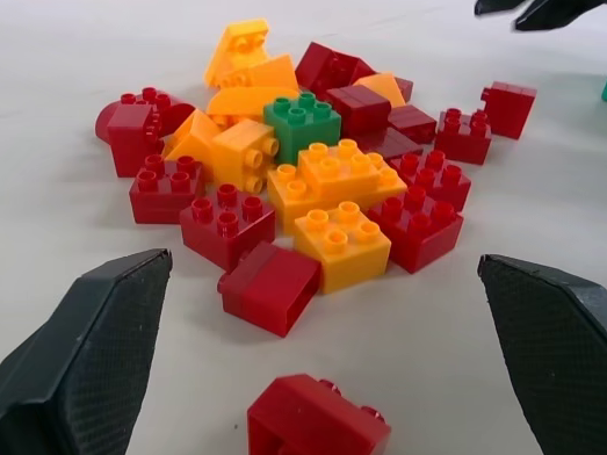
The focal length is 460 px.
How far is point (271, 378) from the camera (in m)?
0.156
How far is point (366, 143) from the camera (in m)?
0.262
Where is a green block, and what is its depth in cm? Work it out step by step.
Position in the image: (306, 121)
Edges: (277, 134), (339, 115)
Size in the image = sqrt((339 - 277)^2 + (134 - 115)^2) = 65 px
Actual size ≈ 3.4 cm
Distance from the camera = focal length * actual size / size in the image = 460 * 3.4 / 65 = 24.1 cm
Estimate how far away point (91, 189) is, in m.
0.245
